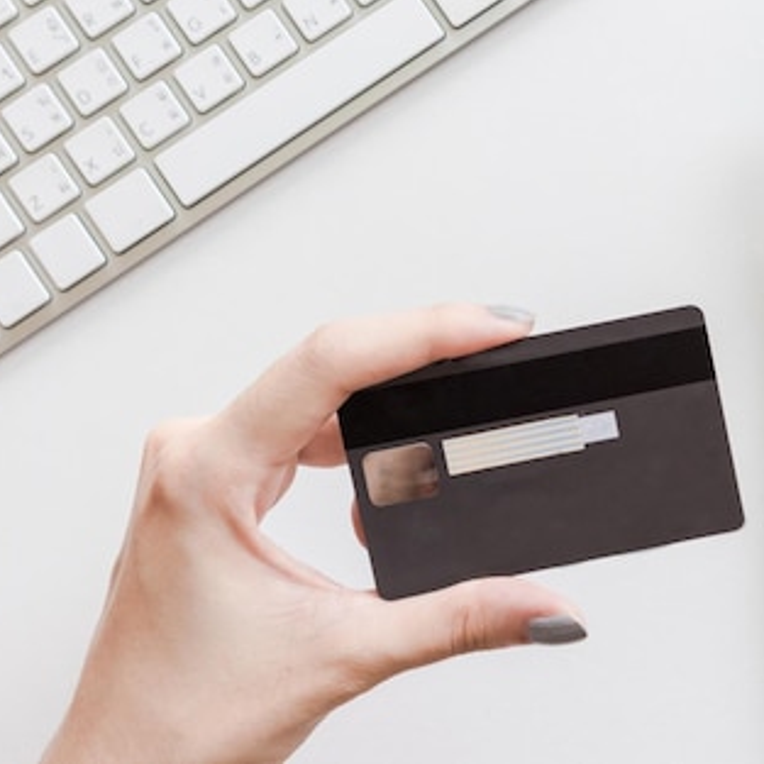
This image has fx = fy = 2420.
Euclidean the black credit card at (545, 455)–the spacebar key at (299, 98): 14.2 centimeters
the black credit card at (545, 455) depth from viewpoint: 58.9 centimeters
the point at (289, 526) depth from viewpoint: 67.0 centimeters
the spacebar key at (299, 98) depth value: 66.9 centimeters
